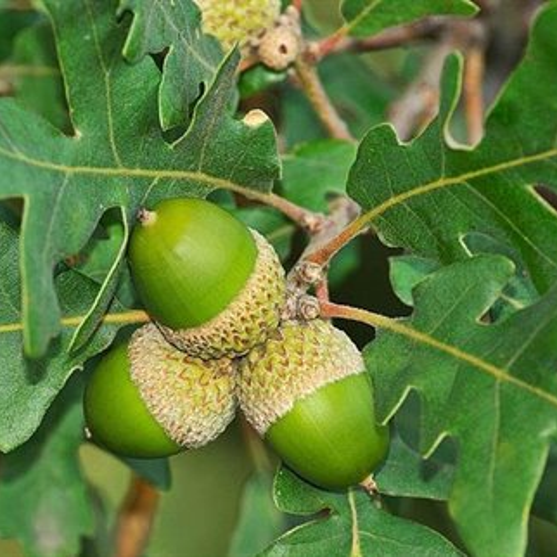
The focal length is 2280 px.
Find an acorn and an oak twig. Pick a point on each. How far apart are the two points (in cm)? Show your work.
Acorn: at (313, 403), depth ≈ 30.0 cm
Oak twig: at (374, 40), depth ≈ 40.1 cm
Gap in the image plane ≈ 6.1 cm
Depth gap = 40.1 - 30.0 = 10.1 cm
Distance = sqrt(gap in the image plane^2 + depth gap^2) = sqrt(6.1^2 + 10.1^2) = 11.8 cm
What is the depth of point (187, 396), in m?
0.306
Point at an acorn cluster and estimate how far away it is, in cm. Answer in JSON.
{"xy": [229, 355], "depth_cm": 30.6}
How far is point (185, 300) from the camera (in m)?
0.295
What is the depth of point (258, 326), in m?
0.302
